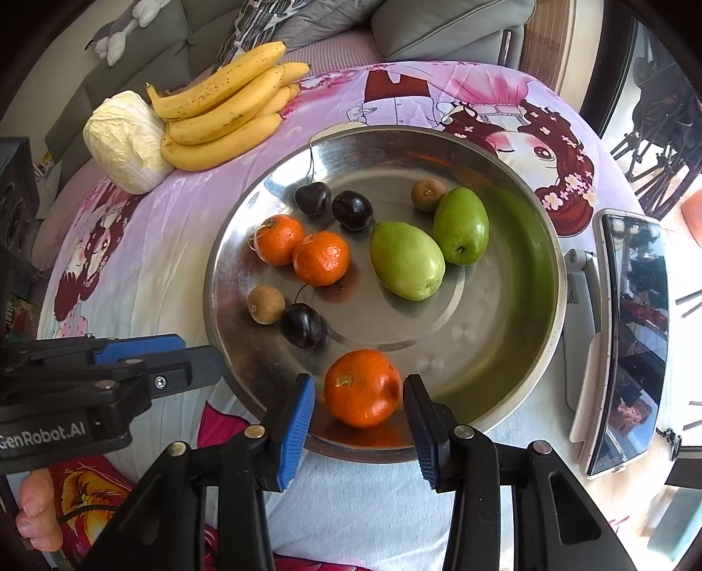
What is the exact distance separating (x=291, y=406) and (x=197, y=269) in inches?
7.25

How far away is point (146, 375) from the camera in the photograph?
0.255 feet

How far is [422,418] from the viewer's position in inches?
3.43

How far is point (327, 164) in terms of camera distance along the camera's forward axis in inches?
7.90

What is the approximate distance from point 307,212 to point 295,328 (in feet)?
0.31

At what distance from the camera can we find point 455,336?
0.519 ft

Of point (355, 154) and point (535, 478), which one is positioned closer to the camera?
point (535, 478)

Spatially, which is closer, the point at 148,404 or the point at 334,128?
the point at 148,404

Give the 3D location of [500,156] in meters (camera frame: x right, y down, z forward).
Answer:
(0.127, -0.135, 0.184)

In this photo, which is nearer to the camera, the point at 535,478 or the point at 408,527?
the point at 535,478

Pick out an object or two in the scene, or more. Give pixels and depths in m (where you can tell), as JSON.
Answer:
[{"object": "stand", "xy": [581, 337], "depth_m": 0.134}, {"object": "pale cabbage", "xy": [125, 140]}, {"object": "steel plate", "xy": [504, 374], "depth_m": 0.131}]

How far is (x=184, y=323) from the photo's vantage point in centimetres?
19.7

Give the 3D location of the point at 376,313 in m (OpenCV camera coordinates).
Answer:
(0.013, 0.002, 0.173)

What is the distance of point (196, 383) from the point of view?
0.345 ft

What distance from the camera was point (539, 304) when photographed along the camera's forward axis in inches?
5.33

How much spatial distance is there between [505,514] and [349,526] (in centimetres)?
9.6

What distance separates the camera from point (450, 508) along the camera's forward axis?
119 mm

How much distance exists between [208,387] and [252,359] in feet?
0.17
